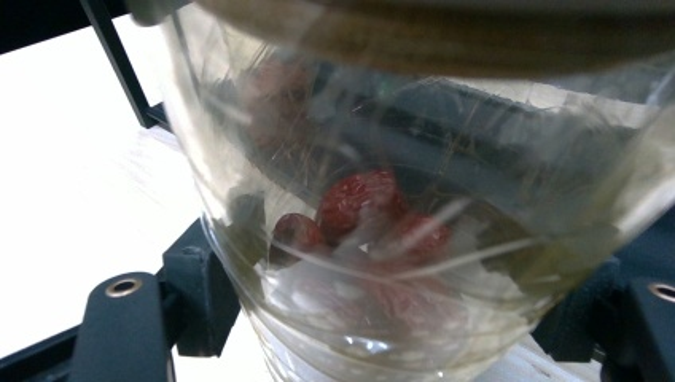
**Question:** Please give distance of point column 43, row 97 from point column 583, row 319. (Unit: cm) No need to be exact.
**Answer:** 42

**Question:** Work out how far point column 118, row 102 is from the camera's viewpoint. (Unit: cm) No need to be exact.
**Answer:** 31

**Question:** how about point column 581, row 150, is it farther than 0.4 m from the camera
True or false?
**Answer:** false

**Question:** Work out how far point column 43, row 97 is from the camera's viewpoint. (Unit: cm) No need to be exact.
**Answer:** 31

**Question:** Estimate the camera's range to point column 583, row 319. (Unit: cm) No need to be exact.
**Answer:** 7

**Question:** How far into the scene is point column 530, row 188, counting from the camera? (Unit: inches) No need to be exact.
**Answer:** 8

